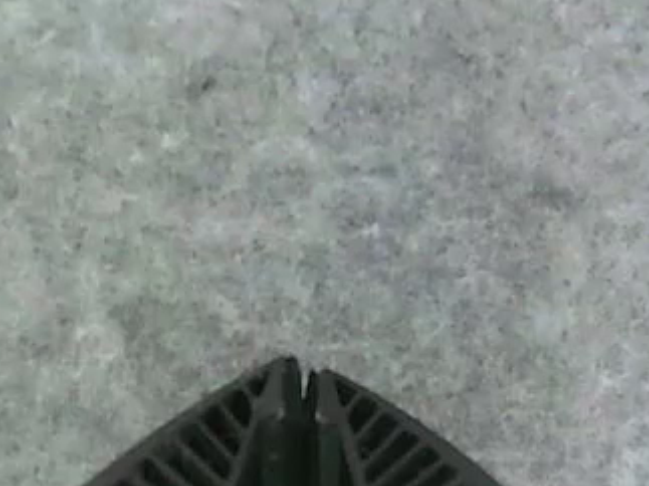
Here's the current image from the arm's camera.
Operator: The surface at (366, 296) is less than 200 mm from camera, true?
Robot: yes
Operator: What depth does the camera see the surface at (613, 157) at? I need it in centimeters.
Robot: The depth is 16.5 cm.
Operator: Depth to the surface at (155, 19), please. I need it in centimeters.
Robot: That's 15.0 cm.
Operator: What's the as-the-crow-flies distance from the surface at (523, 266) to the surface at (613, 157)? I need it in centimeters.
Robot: They're about 2.8 cm apart.
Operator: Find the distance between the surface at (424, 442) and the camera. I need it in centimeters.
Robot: That's 11.1 cm.
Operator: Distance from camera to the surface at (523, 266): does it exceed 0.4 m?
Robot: no
